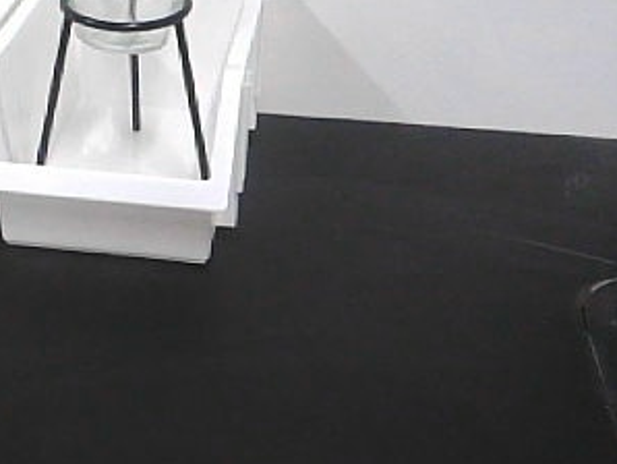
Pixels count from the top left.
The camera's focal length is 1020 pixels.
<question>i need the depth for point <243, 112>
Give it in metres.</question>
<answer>0.604</answer>
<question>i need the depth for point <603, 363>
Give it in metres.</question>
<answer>0.577</answer>
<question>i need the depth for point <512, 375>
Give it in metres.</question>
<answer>0.563</answer>
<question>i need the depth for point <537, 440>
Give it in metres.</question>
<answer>0.523</answer>
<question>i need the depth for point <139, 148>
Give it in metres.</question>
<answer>0.739</answer>
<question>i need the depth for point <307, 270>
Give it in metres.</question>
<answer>0.629</answer>
